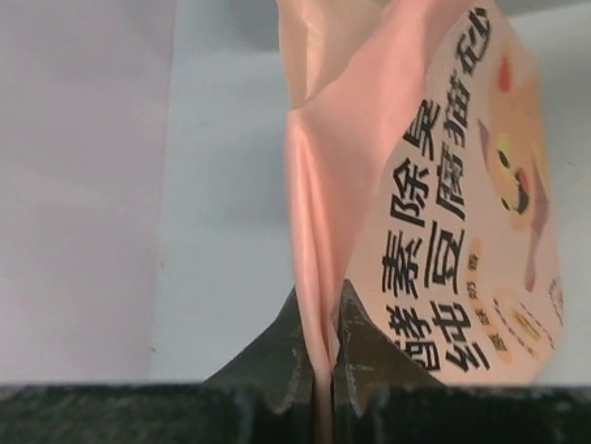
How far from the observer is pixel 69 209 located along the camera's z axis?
49.9 cm

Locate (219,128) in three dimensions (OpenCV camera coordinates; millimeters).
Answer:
(-77, -96, 531)

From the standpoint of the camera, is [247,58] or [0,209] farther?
[247,58]

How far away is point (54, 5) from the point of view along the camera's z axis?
19.03 inches

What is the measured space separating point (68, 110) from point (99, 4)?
0.381ft

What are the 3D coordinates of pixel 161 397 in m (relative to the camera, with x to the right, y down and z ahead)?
(-0.009, 0.012, 0.034)

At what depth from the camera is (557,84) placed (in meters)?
0.334

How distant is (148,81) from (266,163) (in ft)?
0.597

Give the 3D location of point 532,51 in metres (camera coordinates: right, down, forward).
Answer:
(0.169, -0.121, 0.345)

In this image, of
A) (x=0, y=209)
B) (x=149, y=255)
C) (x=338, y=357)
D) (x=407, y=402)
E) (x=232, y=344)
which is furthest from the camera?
(x=149, y=255)

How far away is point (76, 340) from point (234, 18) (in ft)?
1.172

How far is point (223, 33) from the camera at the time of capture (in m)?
0.537

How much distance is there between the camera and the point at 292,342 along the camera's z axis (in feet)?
0.296

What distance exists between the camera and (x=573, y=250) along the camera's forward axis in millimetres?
323

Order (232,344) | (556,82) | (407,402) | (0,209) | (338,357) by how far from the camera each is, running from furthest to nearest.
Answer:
(232,344) → (0,209) → (556,82) → (338,357) → (407,402)

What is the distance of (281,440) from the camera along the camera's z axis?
1.99 inches

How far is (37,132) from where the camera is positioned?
0.475 meters

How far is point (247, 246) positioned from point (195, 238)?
74 millimetres

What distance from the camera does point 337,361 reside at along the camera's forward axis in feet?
0.272

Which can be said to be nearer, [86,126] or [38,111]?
[38,111]

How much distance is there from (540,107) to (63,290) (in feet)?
1.451
